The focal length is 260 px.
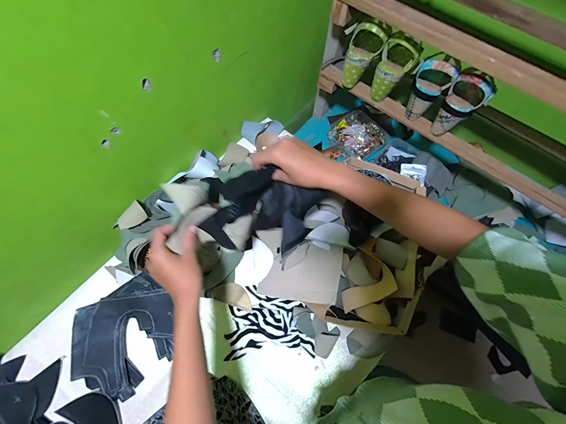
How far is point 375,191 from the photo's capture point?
361mm

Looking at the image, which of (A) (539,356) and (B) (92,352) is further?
(B) (92,352)

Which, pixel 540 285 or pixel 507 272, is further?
pixel 507 272

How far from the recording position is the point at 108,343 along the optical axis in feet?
1.74

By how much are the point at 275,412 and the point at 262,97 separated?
2.520 feet

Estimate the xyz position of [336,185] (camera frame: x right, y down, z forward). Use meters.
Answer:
(0.076, -0.038, 0.374)

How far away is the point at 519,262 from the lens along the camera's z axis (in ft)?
0.92

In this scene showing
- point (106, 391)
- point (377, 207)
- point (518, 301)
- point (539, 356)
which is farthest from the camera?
point (106, 391)

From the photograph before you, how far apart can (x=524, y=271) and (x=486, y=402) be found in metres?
0.13

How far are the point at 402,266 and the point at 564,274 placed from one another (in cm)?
29.7

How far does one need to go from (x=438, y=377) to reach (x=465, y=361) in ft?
0.47

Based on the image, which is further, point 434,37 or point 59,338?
point 59,338

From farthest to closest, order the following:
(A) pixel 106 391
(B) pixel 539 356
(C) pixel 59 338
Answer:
(C) pixel 59 338, (A) pixel 106 391, (B) pixel 539 356

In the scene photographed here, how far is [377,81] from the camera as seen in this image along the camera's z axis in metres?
0.63

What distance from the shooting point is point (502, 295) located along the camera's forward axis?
0.870 ft

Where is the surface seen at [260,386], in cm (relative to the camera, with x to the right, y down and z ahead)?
(-4.6, 35.7, 53.5)

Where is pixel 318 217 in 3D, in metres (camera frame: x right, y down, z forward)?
(0.080, 0.013, 0.595)

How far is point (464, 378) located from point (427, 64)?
1.29m

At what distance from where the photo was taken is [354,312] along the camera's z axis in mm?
544

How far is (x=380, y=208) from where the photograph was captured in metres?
0.37

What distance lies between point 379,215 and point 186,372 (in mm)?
324

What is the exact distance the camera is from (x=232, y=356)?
1.803 feet

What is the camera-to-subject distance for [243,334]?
22.23 inches
